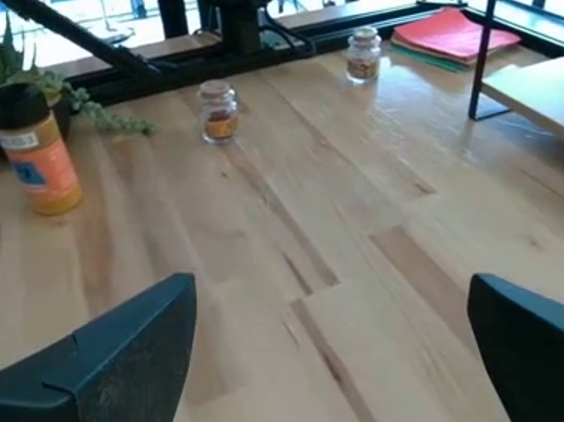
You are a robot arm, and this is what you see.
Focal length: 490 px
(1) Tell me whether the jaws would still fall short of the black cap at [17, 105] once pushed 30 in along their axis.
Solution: nope
